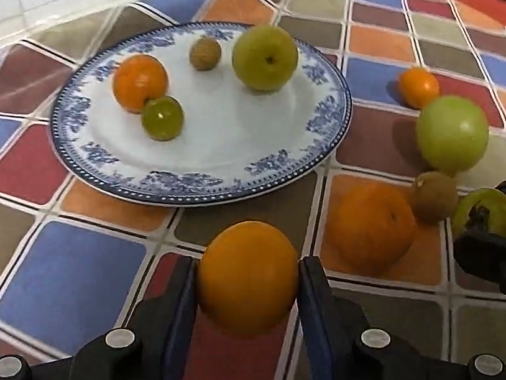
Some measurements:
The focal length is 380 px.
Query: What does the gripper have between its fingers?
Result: It has a round orange fruit between its fingers.
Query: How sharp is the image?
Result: The image is a little soft, and fine details are slightly blurred.
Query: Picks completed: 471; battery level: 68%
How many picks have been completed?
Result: 471 picks
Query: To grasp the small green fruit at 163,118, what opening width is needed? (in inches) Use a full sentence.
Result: The small green fruit at 163,118 is approximately 1.1 inches in width.
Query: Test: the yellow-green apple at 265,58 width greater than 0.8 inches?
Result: yes
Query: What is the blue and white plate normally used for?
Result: Serving or holding food
